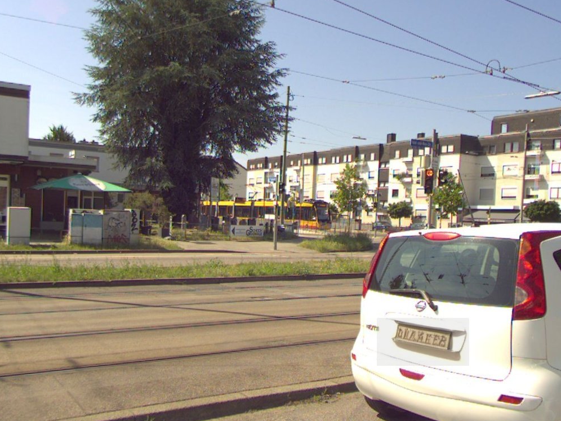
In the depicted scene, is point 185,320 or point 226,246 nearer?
point 185,320

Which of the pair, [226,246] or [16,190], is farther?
[16,190]

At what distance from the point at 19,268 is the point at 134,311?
3794 mm

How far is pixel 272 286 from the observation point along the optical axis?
11595 mm

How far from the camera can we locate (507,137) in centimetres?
7271

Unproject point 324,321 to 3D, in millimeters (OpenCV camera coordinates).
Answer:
(603, 1518, 7955)

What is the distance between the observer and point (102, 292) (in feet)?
31.2

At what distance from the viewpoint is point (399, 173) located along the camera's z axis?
8128cm

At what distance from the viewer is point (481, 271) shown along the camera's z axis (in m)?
3.96

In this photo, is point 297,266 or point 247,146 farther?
point 247,146

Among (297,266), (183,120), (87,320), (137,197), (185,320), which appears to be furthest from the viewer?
(183,120)

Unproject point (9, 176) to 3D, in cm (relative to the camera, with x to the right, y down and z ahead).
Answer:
(-1382, -170, 2707)

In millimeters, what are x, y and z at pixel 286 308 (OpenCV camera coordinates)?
(85, 1519, 9015)

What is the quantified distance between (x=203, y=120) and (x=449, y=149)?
46.9 metres

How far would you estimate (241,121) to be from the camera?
115 feet

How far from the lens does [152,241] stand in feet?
75.6

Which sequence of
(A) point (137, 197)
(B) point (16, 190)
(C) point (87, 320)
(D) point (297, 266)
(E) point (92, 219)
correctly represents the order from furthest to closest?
1. (A) point (137, 197)
2. (B) point (16, 190)
3. (E) point (92, 219)
4. (D) point (297, 266)
5. (C) point (87, 320)

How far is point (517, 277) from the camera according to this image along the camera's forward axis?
343 cm

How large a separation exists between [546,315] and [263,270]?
10003 millimetres

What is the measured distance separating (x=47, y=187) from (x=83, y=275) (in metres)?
20.9

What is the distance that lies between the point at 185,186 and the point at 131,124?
5.58 metres

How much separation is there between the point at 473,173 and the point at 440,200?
47.1 ft

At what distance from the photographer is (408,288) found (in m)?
3.84
